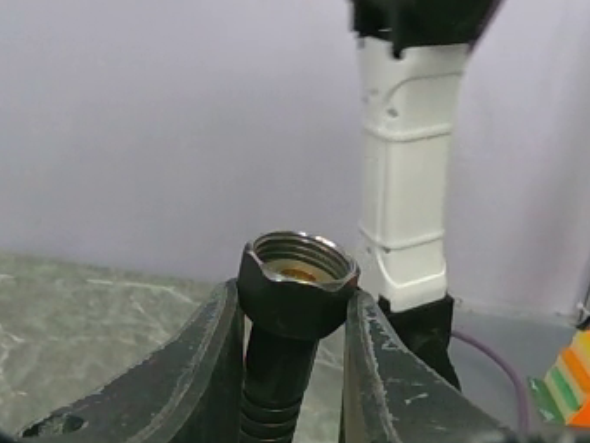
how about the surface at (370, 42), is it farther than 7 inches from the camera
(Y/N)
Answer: Y
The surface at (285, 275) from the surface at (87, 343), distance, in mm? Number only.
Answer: 589
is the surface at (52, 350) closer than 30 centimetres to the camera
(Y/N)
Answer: N
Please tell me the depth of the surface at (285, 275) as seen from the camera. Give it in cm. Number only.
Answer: 14.5
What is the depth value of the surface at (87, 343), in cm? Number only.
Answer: 68.7
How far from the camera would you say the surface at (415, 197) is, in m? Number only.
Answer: 0.469
